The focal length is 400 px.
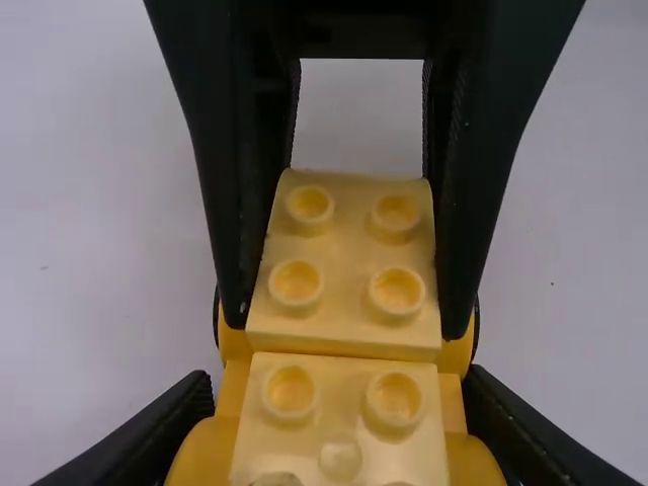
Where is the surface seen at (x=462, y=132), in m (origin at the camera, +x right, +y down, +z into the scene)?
(0.019, -0.017, 0.059)

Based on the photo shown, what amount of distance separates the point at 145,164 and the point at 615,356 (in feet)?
0.579

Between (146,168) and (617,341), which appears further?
(146,168)

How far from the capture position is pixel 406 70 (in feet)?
0.692

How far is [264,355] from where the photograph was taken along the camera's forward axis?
0.064m

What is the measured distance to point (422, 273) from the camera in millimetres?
69

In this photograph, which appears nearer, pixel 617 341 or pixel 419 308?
pixel 419 308

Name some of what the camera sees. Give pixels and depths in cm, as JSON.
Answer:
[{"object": "pale yellow brick", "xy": [340, 434], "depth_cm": 5.7}]

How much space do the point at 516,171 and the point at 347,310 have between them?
128mm

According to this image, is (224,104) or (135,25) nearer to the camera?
(224,104)

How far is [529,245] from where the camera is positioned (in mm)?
137

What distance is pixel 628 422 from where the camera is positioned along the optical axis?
0.098m

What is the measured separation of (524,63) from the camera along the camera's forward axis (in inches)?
2.18

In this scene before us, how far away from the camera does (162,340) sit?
0.369ft

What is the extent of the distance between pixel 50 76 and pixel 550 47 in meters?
0.236

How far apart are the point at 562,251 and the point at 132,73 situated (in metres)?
0.217

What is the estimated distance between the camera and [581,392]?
104 mm

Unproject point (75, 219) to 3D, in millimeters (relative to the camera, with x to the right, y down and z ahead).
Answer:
(-92, -10, 141)
